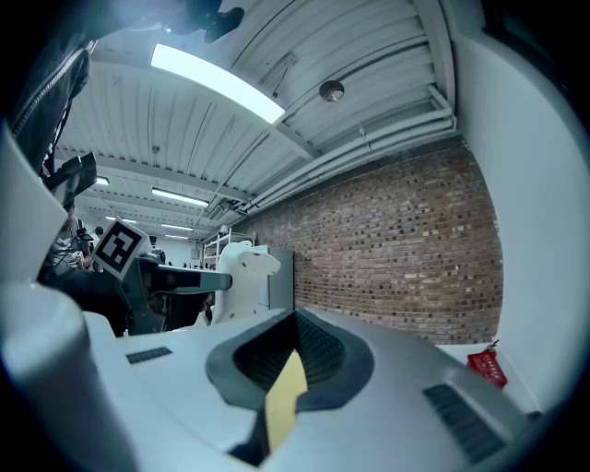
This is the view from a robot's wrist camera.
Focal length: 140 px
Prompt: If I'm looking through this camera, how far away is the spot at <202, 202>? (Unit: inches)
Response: 96.5 in

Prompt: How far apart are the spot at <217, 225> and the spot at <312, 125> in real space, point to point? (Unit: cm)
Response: 433.2 cm

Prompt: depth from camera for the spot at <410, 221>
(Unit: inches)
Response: 47.0 in

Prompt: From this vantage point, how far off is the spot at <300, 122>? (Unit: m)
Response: 1.363 m

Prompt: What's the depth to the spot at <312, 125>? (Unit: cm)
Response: 141.1 cm

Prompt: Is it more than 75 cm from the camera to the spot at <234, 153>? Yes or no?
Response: yes

